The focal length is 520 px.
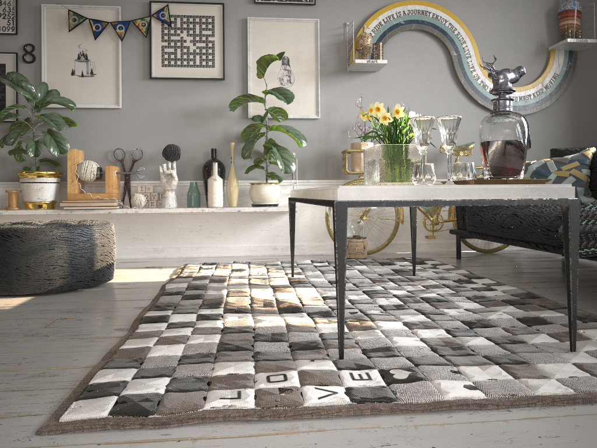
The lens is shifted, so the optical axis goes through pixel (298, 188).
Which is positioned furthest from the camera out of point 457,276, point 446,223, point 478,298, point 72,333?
point 446,223

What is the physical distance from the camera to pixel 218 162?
3.93 m

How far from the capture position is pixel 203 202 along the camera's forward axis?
4.07 meters

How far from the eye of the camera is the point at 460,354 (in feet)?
4.93

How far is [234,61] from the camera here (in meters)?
4.11

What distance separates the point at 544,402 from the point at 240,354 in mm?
794

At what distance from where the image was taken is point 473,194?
1488 mm

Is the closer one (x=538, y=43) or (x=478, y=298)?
(x=478, y=298)

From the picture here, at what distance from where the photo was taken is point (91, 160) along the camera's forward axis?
13.1ft

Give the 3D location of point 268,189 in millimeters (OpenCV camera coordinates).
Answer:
(-223, 9, 3839)

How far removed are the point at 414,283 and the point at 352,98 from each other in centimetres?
196

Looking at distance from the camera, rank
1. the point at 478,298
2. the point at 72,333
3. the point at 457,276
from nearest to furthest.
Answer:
1. the point at 72,333
2. the point at 478,298
3. the point at 457,276

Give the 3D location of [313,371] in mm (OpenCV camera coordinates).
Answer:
(38, 466, 1318)

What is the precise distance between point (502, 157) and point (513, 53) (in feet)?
10.4

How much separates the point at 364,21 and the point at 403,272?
7.30ft

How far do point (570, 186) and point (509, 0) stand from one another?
11.2 feet

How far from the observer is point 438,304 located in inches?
85.4

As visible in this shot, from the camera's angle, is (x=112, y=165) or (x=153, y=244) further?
(x=153, y=244)

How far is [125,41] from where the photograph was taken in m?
4.02

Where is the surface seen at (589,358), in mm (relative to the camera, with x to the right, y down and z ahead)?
(820, 477, 1452)

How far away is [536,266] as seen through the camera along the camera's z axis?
3.33 metres

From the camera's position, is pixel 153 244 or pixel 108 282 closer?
pixel 108 282

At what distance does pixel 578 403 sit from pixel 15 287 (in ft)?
7.76
